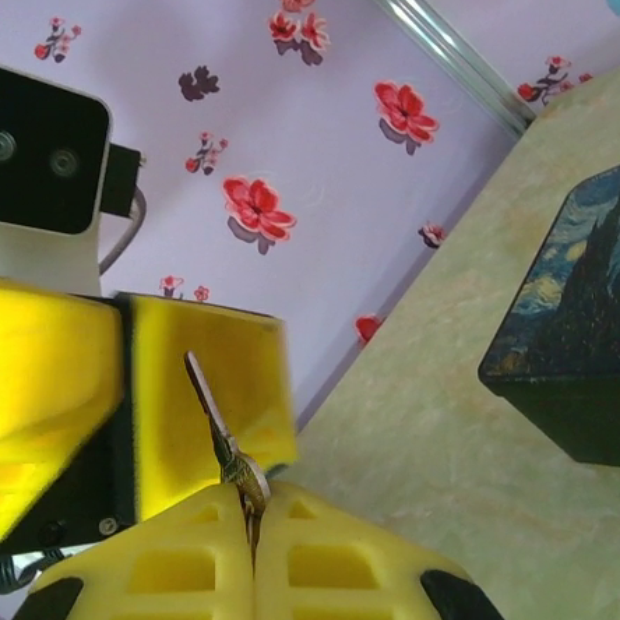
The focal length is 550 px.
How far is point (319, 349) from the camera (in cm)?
78.9
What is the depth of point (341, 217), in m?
0.799
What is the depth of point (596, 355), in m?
0.263
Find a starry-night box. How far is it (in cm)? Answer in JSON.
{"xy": [587, 349], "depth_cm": 27.0}
